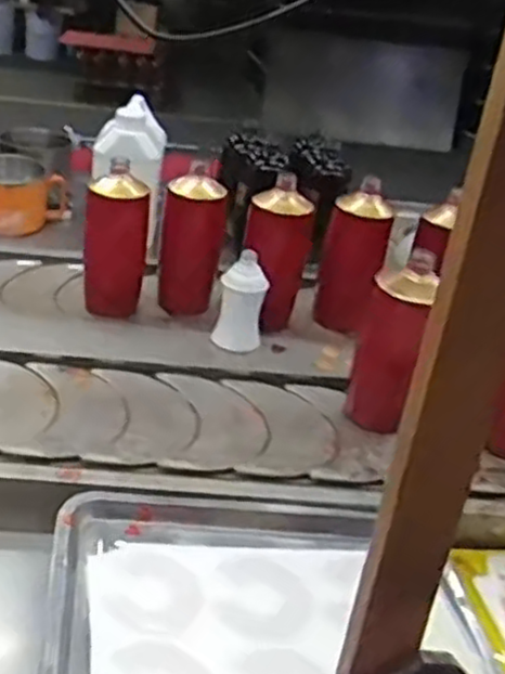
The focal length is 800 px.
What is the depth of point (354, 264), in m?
1.005
